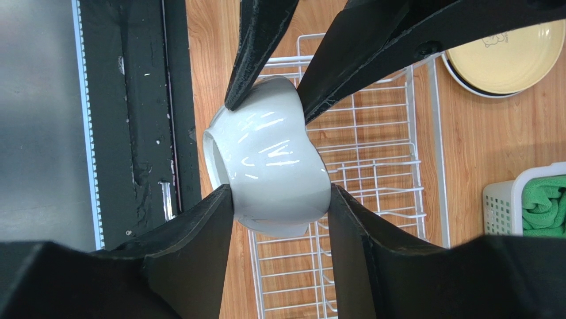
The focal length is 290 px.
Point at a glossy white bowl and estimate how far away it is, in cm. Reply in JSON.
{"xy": [262, 157], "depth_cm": 13.4}
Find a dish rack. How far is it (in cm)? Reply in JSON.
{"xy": [362, 134], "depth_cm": 47.5}
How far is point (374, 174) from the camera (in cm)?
47.4
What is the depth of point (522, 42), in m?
0.47
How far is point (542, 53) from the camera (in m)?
0.47
